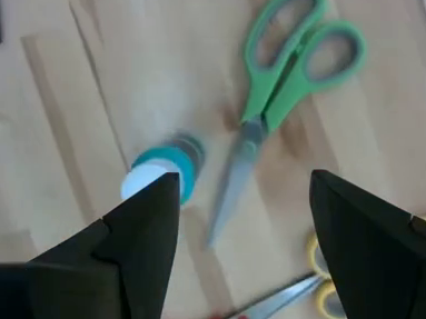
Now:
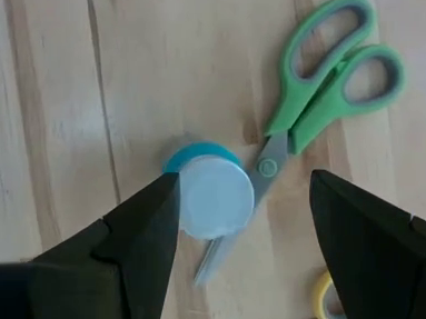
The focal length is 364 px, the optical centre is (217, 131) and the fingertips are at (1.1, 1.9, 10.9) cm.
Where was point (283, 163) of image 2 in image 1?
[261, 143]
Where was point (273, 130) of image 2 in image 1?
[246, 117]
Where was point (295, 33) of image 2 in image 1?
[252, 29]
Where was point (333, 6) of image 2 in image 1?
out of view
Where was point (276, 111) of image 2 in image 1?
[247, 101]
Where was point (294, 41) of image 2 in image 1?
[251, 36]
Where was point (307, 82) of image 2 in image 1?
[269, 70]
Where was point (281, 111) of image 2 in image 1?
[250, 100]
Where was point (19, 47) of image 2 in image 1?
[42, 88]
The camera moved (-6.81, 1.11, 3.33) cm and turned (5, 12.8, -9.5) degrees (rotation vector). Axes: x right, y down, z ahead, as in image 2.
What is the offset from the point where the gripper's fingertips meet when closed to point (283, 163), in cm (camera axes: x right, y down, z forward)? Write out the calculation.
In image 1: (261, 143)
Lens distortion: small
Without the rotation = (261, 143) rotated by (-5, -12.8, 9.5) degrees = (174, 175)
Parallax in x = 174 - 283 = -109 px
Pixels from centre = 174 - 217 = -43 px
Depth = (focal length * move right - pixels from centre * move ahead) / parallax = (364 * (-6.81) - (-43) * 3.33) / (-109) = (-2478.84 - (-143.19)) / (-109) = -2335.65 / (-109) = 21.4 cm
Right of the camera = (x - centre x) * depth / focal length = (283 - 217) * 21.4 / 364 = 3.9 cm
Down from the camera = (y - centre y) * depth / focal length = (163 - 131) * 21.4 / 364 = 1.9 cm
From the fingertips = (right, down, depth) - fingertips = (3.9, 1.9, 21.4) - (1.1, 1.9, 10.9) = (2.8, 0.0, 10.5) cm
Between the fingers? no
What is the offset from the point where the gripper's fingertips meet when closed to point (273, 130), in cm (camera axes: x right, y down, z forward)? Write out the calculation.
In image 1: (246, 117)
Lens distortion: small
Without the rotation = (246, 117) rotated by (-5, -12.8, 9.5) degrees = (164, 147)
Parallax in x = 164 - 273 = -109 px
Pixels from centre = 164 - 217 = -53 px
Depth = (focal length * move right - pixels from centre * move ahead) / parallax = (364 * (-6.81) - (-53) * 3.33) / (-109) = (-2478.84 - (-176.49)) / (-109) = -2302.35 / (-109) = 21.1 cm
Right of the camera = (x - centre x) * depth / focal length = (273 - 217) * 21.1 / 364 = 3.2 cm
Down from the camera = (y - centre y) * depth / focal length = (130 - 131) * 21.1 / 364 = -0.1 cm
From the fingertips = (right, down, depth) - fingertips = (3.2, -0.1, 21.1) - (1.1, 1.9, 10.9) = (2.1, -2.0, 10.2) cm
Between the fingers? no
